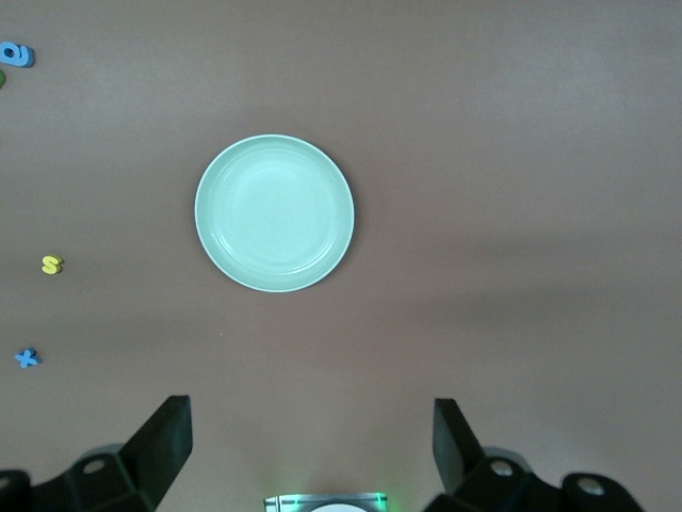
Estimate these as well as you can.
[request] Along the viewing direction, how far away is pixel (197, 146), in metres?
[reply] 0.518 metres.
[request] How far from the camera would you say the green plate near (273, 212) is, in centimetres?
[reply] 53.4 centimetres.
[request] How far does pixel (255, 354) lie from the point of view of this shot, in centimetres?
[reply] 59.2 centimetres.
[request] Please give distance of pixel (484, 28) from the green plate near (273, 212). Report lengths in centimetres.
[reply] 34.0 centimetres.
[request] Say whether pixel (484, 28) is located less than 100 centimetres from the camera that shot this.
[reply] Yes.
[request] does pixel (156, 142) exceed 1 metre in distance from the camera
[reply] No.
